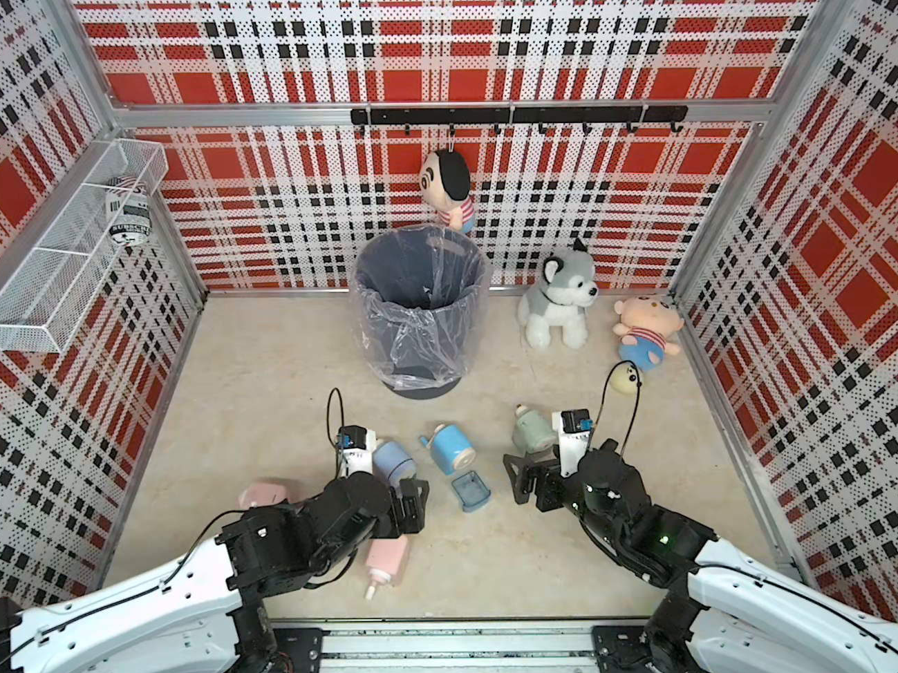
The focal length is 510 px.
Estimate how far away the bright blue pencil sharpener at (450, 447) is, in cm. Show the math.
Real size ≈ 8.9 cm
Opposite edges: (436, 426), (465, 468)
Apparent size = √((465 - 436)² + (468 - 426)²) = 51 px
Depth = focal length · real size / apparent size = 510 · 8.9 / 51 = 89.0 cm
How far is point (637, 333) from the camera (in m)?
1.068
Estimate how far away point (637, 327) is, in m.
1.083
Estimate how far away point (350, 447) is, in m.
0.651
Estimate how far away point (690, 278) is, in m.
1.205
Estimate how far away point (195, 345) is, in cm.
115.0
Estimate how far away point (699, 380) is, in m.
1.097
